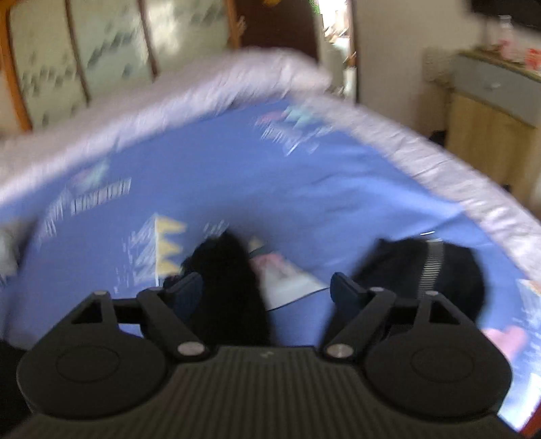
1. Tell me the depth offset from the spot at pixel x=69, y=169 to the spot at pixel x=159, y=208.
approximately -0.259 m
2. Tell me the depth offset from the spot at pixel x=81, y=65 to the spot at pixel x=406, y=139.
approximately -0.840 m
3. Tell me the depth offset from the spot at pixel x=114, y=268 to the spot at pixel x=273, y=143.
approximately 0.211 m
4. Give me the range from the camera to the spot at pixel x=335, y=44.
approximately 2.231 m
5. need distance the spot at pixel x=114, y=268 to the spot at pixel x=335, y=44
approximately 2.956 m
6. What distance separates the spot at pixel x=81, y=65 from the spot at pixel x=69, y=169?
approximately 1.513 m
